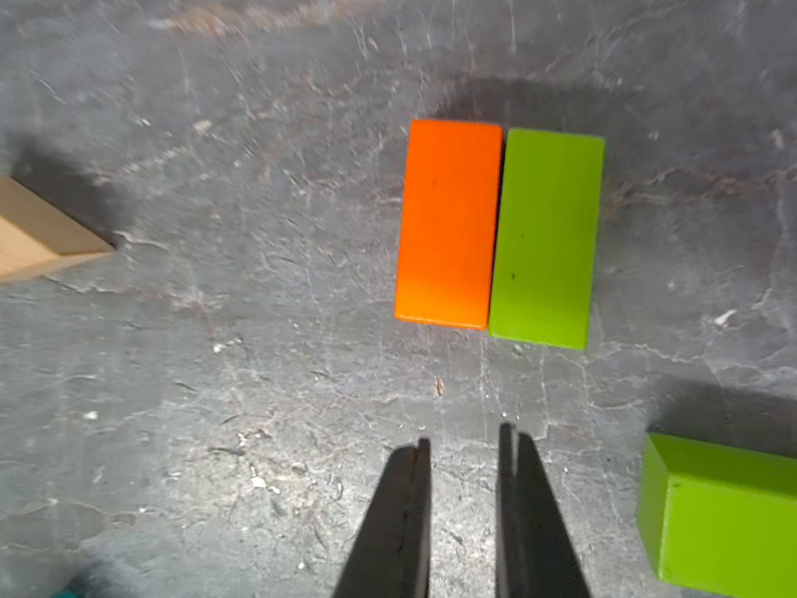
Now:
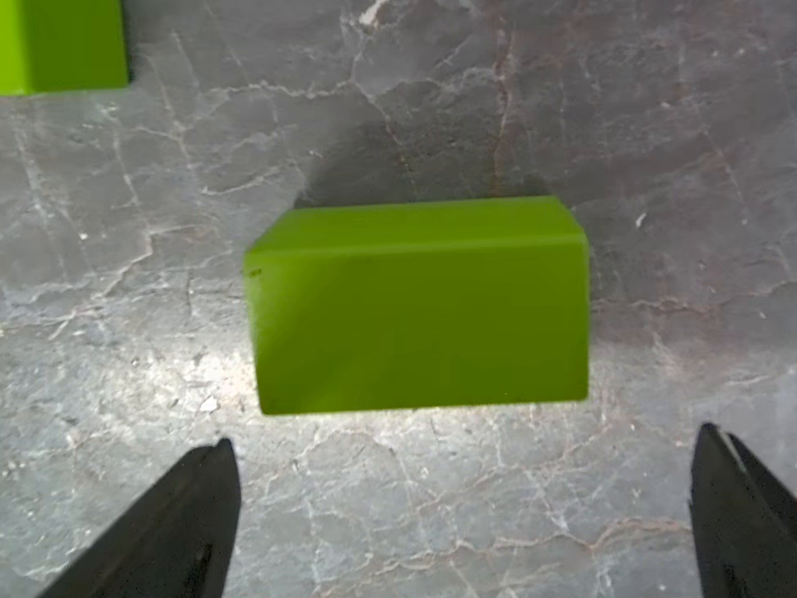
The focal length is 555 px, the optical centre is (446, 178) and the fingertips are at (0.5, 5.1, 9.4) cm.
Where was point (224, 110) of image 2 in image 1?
[615, 356]
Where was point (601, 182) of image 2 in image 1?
out of view
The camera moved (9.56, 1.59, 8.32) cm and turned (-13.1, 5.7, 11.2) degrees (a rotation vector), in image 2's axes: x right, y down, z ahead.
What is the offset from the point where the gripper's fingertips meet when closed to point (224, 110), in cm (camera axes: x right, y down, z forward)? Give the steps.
In image 1: (615, 356)
Lens distortion: small
Without the rotation = (615, 356) rotated by (13.1, -5.7, -11.2) degrees = (568, 193)
Disparity in x = 568 − 224 = 344 px
Pixels from centre = 568 − 446 = 122 px
Depth = (focal length × move right − pixels from centre × move ahead) ÷ disparity = (555 × 9.56 − 122 × 8.32) ÷ 344 = (5305.8 − 1015.04) ÷ 344 = 4290.76 ÷ 344 = 12.5 cm
Right of the camera = (x − centre x) × depth ÷ focal length = (224 − 446) × 12.5 ÷ 555 = -5.0 cm
Down from the camera = (y − centre y) × depth ÷ focal length = (110 − 178) × 12.5 ÷ 555 = -1.5 cm
From the fingertips = (right, down, depth) − fingertips = (-5.0, -1.5, 12.5) − (0.5, 5.1, 9.4) = (-5.5, -6.6, 3.1) cm
If I closed now, would that point be between the fingertips? no
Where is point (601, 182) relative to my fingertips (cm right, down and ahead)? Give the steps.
In image 1: out of view, so can't triangulate
Depth ≈ 12.8 cm
Right of the camera = (x − centre x) × depth ÷ focal length = (601 − 446) × 12.8 ÷ 555 = 3.6 cm
Down from the camera = (y − centre y) × depth ÷ focal length = (182 − 178) × 12.8 ÷ 555 = 0.1 cm
From the fingertips = (right, down, depth) − fingertips = (3.6, 0.1, 12.8) − (0.5, 5.1, 9.4) = (3.1, -5.0, 3.4) cm
If I closed now, would that point be between the fingertips? no
